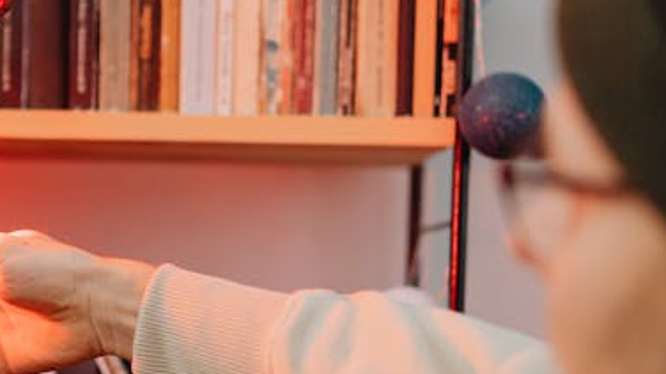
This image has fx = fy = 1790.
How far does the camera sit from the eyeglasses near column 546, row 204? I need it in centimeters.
approximately 81.9 cm
